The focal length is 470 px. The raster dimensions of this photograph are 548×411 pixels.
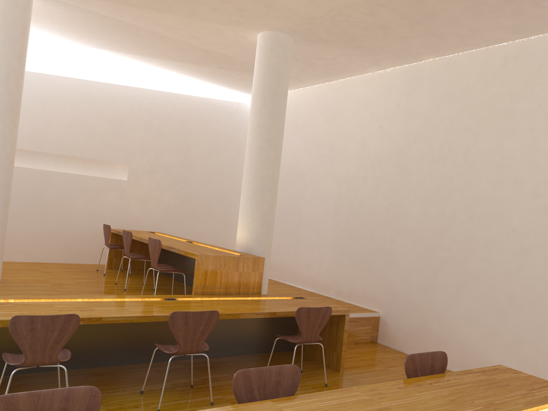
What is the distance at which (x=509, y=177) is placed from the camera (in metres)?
4.68

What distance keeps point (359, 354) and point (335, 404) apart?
3268 millimetres

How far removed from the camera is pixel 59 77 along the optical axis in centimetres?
714

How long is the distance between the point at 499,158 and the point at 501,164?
0.06 metres

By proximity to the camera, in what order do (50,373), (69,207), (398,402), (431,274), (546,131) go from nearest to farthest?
(398,402), (50,373), (546,131), (431,274), (69,207)

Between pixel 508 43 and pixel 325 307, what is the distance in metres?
3.28

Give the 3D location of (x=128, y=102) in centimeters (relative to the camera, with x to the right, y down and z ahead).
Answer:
(-237, -168, 772)

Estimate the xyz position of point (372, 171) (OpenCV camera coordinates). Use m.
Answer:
(1.29, -0.45, 6.25)

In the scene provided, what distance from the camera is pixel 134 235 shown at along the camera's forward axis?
247 inches

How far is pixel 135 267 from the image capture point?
7362 millimetres

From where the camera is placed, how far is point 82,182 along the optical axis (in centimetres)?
738

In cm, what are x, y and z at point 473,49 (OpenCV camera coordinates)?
(216, -169, 514)

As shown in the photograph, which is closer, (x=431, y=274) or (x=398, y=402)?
(x=398, y=402)

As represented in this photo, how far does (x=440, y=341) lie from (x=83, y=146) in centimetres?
577

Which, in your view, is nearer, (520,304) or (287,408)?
(287,408)

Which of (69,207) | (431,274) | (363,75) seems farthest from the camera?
(69,207)

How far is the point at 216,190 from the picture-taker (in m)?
8.65

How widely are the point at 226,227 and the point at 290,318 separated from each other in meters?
3.94

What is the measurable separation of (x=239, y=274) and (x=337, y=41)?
9.55 feet

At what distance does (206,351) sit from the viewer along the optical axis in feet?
14.9

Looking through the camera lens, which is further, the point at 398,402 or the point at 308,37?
the point at 308,37

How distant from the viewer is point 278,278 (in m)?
7.81

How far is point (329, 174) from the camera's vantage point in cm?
697
